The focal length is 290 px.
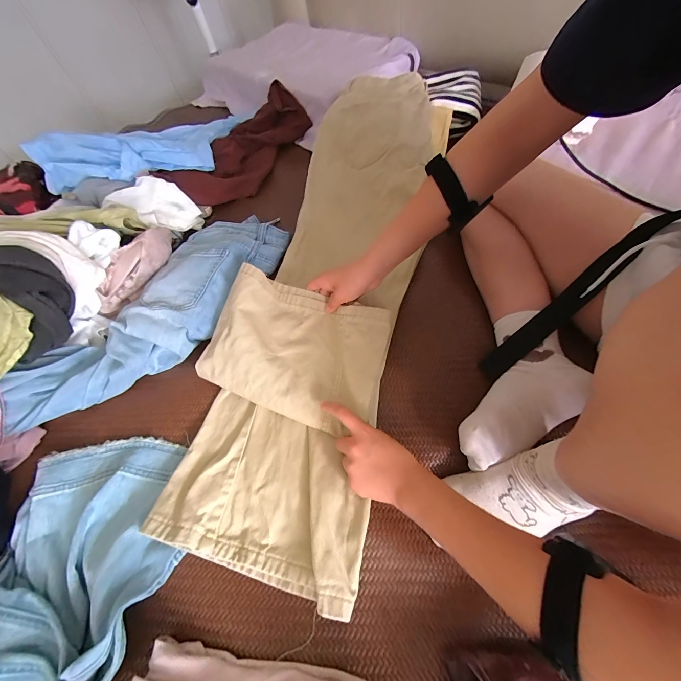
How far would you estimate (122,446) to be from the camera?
422 millimetres

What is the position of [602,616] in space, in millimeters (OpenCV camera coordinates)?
(164, 173, 183)

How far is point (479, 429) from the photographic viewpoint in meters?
0.349

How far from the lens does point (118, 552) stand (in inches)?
13.02

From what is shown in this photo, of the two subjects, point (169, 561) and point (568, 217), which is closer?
point (169, 561)

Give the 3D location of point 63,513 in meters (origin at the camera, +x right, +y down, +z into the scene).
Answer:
(-0.368, 0.230, 0.387)

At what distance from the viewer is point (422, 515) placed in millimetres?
292

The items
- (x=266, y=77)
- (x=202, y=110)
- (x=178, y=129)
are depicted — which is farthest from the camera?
(x=202, y=110)

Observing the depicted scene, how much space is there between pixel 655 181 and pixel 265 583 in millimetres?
832

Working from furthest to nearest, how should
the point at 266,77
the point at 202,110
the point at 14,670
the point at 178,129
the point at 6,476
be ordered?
the point at 202,110 > the point at 266,77 > the point at 178,129 > the point at 6,476 > the point at 14,670

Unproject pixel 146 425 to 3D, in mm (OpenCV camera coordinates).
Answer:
(-295, 128, 443)

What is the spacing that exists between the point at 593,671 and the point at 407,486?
16.5cm

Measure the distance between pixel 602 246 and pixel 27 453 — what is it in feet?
3.018

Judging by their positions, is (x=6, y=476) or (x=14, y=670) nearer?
(x=14, y=670)

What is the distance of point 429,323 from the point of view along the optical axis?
0.484 meters

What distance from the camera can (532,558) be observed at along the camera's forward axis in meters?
0.231

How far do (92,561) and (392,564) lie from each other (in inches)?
13.43

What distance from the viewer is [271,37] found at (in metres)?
0.995

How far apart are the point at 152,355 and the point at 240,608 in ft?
1.176

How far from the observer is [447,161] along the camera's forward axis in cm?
32.9

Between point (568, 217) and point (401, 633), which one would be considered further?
point (568, 217)

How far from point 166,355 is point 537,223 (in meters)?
0.634

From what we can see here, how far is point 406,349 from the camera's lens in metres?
0.468
